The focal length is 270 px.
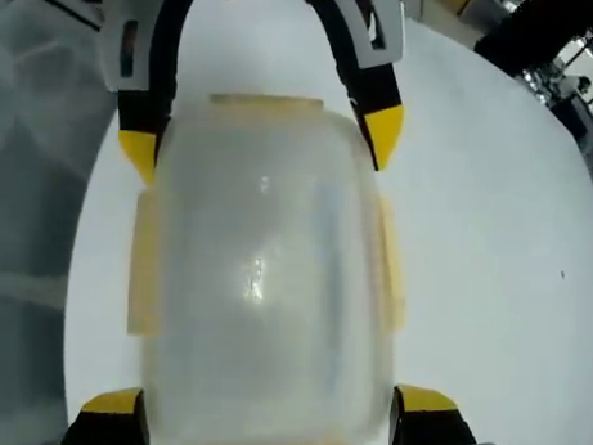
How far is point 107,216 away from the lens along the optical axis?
0.17m

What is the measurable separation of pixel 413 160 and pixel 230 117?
18.0 cm

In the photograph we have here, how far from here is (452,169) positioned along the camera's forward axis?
0.25 m

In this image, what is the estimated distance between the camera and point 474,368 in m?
0.18

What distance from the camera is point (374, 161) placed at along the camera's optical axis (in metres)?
0.14

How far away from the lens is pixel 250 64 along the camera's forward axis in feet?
0.81

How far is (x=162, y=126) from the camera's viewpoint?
0.12 meters

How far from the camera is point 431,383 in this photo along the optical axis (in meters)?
0.17

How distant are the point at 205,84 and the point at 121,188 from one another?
0.13 meters

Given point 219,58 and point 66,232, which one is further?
point 219,58

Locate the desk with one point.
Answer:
(507, 266)

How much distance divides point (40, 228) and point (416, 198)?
321mm

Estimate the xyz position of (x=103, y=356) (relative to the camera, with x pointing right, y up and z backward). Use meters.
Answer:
(-0.129, -0.087, -0.132)

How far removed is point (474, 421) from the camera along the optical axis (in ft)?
0.54

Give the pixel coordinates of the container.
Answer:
(263, 286)

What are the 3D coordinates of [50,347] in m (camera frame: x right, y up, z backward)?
(-0.189, -0.090, -0.128)

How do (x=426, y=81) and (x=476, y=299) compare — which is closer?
(x=476, y=299)

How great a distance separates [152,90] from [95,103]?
169 millimetres

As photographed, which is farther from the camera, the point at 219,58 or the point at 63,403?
the point at 219,58
